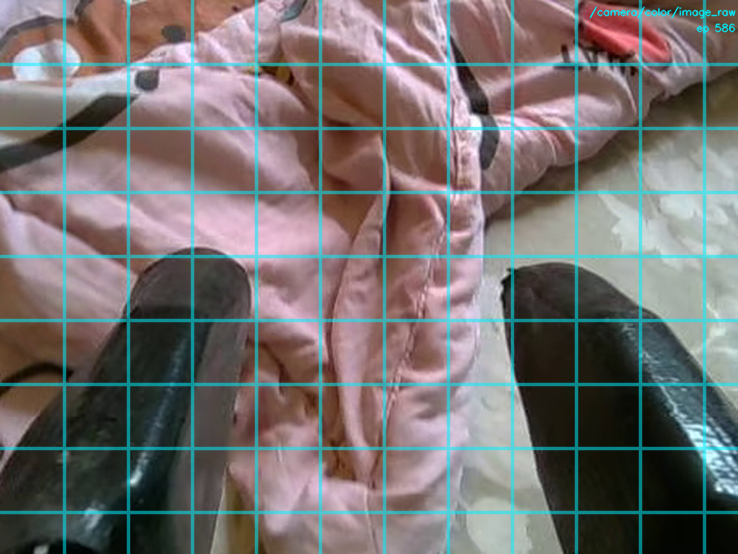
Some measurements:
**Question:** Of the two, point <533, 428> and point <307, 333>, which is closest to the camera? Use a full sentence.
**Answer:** When point <533, 428> and point <307, 333> are compared by distance to the camera, the closer is point <533, 428>.

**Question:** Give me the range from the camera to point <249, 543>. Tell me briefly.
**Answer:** The z-distance from the camera to point <249, 543> is 0.260 m.

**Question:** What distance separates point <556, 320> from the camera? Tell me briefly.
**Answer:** The distance from the camera to point <556, 320> is 0.082 m.

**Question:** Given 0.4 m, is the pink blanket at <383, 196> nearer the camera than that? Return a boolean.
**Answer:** true

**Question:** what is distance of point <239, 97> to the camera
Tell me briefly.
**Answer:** From the lens, point <239, 97> is about 0.287 m away.

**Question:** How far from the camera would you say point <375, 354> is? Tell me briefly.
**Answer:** The camera is separated from point <375, 354> by 0.266 m.

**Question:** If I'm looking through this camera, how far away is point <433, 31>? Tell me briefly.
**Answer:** The image puts point <433, 31> at a depth of 0.304 m.

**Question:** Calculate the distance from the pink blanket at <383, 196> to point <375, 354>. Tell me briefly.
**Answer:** Straight-line distance, the pink blanket at <383, 196> to point <375, 354>: 0.070 m.

